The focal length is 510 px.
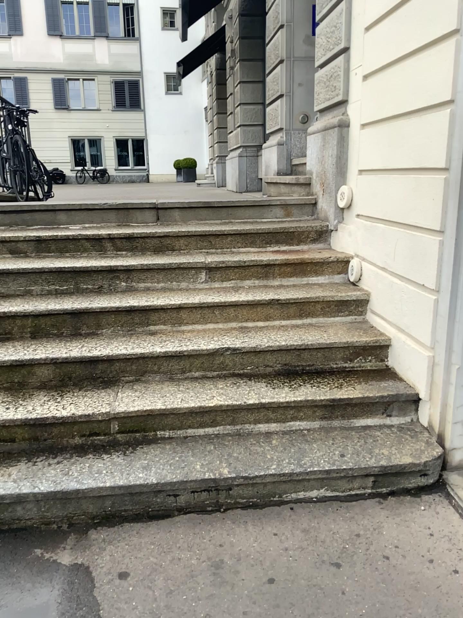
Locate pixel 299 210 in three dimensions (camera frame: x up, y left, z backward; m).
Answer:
(0.74, -0.55, -4.11)

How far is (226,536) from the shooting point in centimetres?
204

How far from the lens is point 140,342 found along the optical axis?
2803 millimetres

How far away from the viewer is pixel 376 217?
9.84 ft

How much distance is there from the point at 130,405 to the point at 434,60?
2.15 metres

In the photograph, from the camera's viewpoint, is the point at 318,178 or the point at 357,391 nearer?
the point at 357,391

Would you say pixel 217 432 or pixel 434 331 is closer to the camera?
pixel 434 331

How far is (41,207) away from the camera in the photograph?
371 cm

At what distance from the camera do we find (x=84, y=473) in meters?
2.21

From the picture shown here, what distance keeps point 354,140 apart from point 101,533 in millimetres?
2667

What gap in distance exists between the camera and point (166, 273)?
130 inches

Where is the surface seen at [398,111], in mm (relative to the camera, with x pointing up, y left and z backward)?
(987, -865, -2652)

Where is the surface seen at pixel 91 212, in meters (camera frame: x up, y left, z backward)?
(0.65, 1.01, -3.72)

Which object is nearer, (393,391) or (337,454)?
(337,454)

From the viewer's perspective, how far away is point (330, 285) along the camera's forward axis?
324cm

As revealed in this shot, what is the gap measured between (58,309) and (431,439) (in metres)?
2.13

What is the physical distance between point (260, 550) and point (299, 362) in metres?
1.07

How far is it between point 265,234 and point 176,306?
1.03 m

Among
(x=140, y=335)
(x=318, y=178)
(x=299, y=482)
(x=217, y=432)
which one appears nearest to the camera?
(x=299, y=482)

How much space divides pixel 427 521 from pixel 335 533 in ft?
1.26

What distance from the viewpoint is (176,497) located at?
218 cm

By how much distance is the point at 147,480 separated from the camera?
7.11ft

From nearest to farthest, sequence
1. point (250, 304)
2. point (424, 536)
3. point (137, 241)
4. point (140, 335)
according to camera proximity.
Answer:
point (424, 536) → point (140, 335) → point (250, 304) → point (137, 241)
